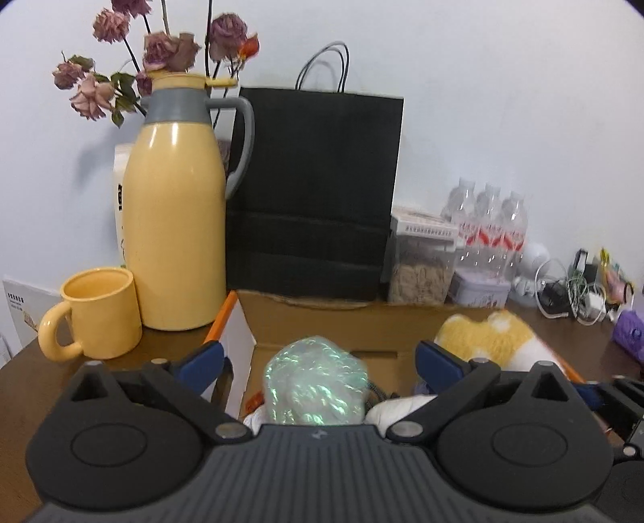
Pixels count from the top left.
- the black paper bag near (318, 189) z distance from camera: 17.1 in.
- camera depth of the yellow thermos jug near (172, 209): 11.7 in.
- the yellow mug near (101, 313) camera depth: 9.7 in.
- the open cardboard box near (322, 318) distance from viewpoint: 12.6 in.
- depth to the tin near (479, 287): 17.8 in.
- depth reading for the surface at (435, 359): 4.6 in.
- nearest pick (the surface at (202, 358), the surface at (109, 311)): The surface at (202, 358).
